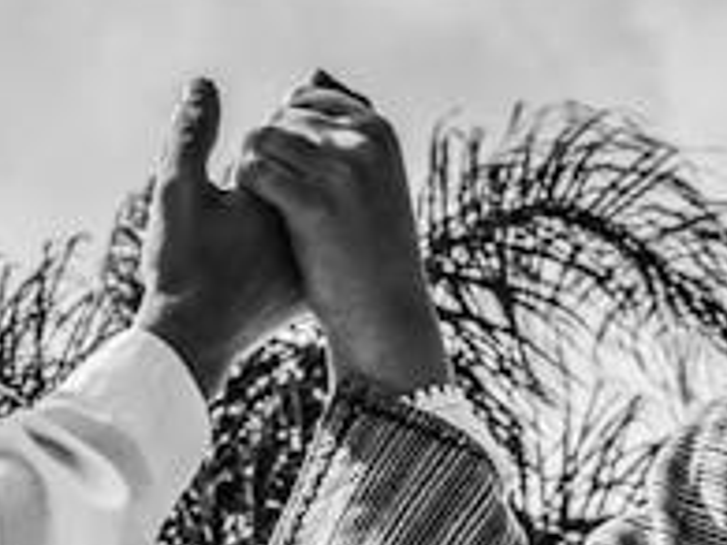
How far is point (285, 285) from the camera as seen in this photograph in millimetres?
2288

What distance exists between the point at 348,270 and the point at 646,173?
606cm

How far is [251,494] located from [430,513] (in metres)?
5.93

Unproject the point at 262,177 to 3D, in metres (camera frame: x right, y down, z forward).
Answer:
(-0.08, -0.07, 2.24)

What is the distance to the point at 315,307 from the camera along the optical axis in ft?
7.31

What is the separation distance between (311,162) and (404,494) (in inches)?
12.3

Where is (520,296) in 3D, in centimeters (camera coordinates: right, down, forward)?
(42, 7, 805)

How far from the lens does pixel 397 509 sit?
2.02 meters

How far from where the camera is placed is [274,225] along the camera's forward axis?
227 centimetres

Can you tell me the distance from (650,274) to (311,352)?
94 centimetres

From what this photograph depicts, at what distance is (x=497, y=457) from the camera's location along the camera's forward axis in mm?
2113

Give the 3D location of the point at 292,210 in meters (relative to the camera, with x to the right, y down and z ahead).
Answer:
(-0.05, -0.05, 2.22)

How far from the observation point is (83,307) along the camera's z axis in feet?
27.4

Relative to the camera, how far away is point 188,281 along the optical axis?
90.7 inches

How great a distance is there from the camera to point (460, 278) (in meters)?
8.03

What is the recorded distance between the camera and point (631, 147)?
820cm
